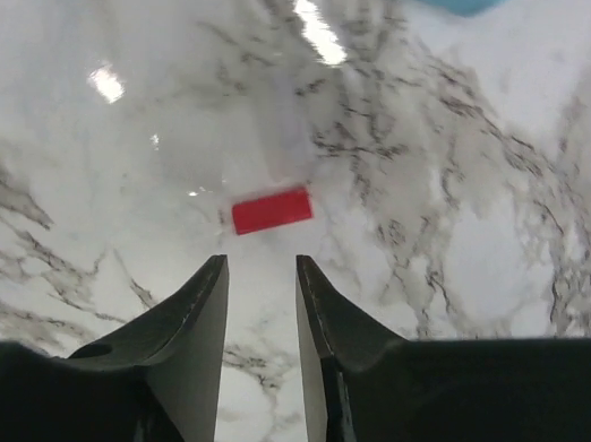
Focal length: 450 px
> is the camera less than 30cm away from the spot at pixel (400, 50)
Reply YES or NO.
YES
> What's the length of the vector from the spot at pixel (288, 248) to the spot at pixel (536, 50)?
11.9cm
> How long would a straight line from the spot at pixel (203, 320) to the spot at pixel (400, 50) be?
11.1cm
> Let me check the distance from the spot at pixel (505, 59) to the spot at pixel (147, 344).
15.3cm
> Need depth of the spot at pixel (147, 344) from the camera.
7.7cm
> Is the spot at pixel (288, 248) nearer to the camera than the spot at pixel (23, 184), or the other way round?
The spot at pixel (23, 184)
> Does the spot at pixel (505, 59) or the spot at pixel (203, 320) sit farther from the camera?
The spot at pixel (505, 59)
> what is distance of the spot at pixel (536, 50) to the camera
15.9cm
